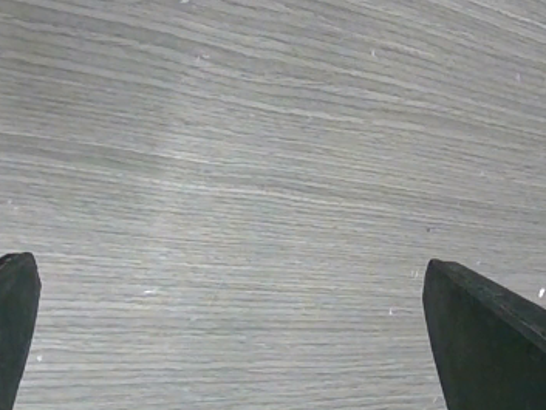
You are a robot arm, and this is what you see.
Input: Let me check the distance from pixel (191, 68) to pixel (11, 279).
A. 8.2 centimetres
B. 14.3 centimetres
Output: B
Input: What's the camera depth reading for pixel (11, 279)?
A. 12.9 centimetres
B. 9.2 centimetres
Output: A
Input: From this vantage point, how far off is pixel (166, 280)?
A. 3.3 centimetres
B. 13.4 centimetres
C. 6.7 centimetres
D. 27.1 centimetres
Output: D
